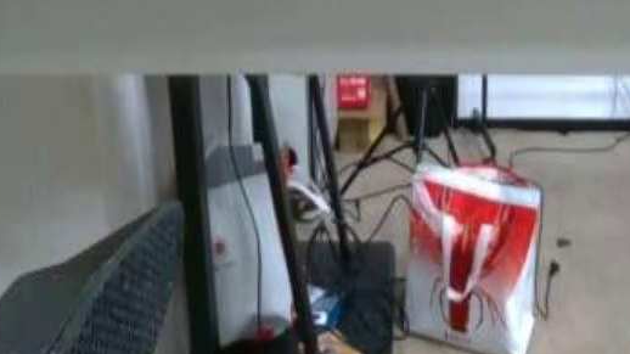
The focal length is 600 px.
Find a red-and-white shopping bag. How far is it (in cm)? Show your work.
Position in the image: (474, 214)
Endpoints: (409, 258), (535, 266)
Size in pixels = sqrt((535 - 409)^2 + (266 - 258)^2) = 126 px
Actual size ≈ 28.0 cm
Depth = focal length * actual size / size in pixels = 600 * 28.0 / 126 = 133.3 cm
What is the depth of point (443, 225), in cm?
131.0
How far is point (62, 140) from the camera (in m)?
0.85
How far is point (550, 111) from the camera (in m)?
2.90
